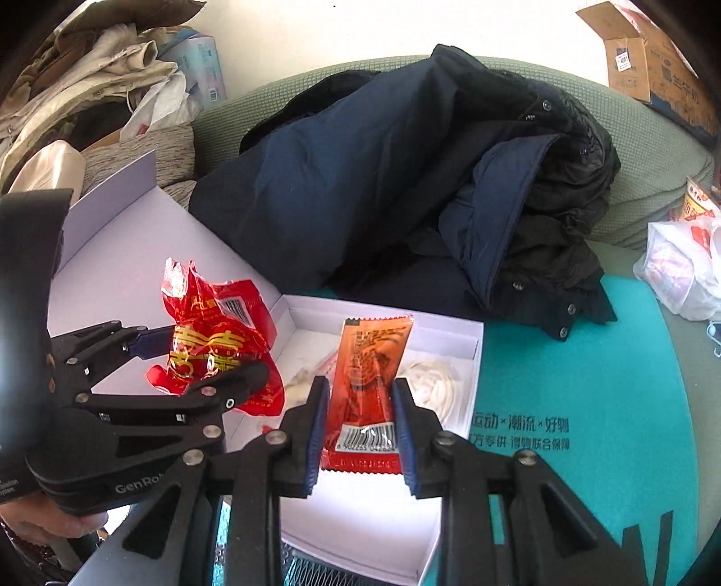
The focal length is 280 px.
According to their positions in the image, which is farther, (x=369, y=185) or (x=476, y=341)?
(x=476, y=341)

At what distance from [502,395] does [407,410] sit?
8.01 inches

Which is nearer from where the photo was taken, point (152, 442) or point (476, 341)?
point (152, 442)

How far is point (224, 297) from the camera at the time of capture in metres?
0.147

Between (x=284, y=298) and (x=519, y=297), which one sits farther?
(x=284, y=298)

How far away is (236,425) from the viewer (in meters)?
0.261

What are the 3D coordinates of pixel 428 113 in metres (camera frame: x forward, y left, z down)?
(0.191, -0.062, -0.173)

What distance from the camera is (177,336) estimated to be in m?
0.137

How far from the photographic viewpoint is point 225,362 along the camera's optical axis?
13.9 centimetres

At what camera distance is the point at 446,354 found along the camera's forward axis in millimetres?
274

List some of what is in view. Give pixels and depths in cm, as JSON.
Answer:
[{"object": "orange-red sauce sachet", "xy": [367, 387], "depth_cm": 11.6}, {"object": "teal mat", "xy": [586, 405], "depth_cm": 20.5}]

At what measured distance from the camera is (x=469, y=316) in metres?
0.272

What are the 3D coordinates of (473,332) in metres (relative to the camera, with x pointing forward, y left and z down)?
(0.244, -0.109, 0.020)

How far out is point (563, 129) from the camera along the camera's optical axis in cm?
19.7

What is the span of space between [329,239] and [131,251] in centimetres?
21.9

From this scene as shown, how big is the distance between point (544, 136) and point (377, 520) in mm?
372

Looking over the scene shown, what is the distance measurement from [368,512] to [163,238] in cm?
34.2

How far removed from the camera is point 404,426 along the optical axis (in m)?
0.086
